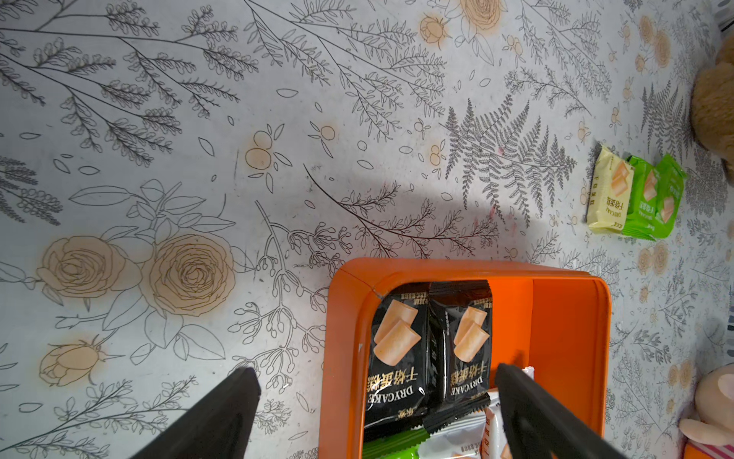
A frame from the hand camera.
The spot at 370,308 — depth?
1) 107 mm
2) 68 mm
1) 107 mm
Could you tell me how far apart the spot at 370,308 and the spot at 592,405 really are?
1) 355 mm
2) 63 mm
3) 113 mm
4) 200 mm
4) 200 mm
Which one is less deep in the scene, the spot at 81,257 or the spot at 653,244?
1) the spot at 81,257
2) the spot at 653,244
1) the spot at 81,257
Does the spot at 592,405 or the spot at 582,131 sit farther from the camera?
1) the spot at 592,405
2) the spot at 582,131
2) the spot at 582,131
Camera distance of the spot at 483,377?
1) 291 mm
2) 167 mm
2) 167 mm
